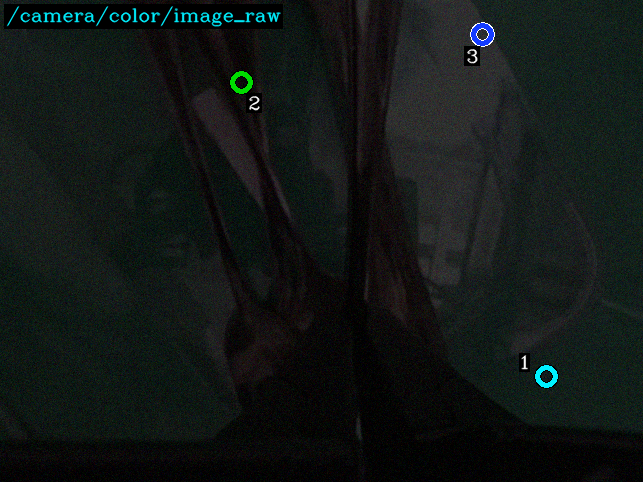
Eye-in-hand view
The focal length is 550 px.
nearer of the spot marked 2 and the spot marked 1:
spot marked 2
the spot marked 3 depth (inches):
8
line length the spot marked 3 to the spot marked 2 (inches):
3
